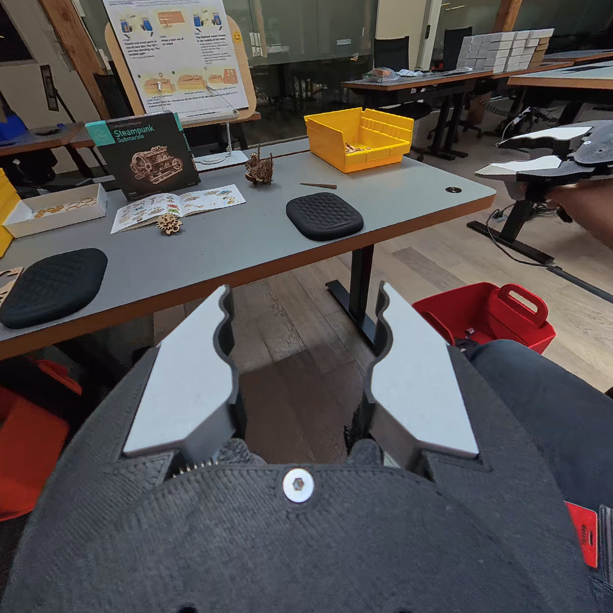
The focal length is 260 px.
Depth of the dark box at (x=146, y=154) from the viewer (centimeters)?
Answer: The dark box at (x=146, y=154) is at a depth of 65.2 cm.
Range to the yellow bin at (x=358, y=141) (centimeters)?
Answer: The yellow bin at (x=358, y=141) is at a depth of 92.8 cm.
Tell me the distance between the red basket at (x=481, y=315) and the grey table at (x=232, y=238). (Unit: centimeters)
Answer: The actual distance between the red basket at (x=481, y=315) and the grey table at (x=232, y=238) is close to 115.7 cm.
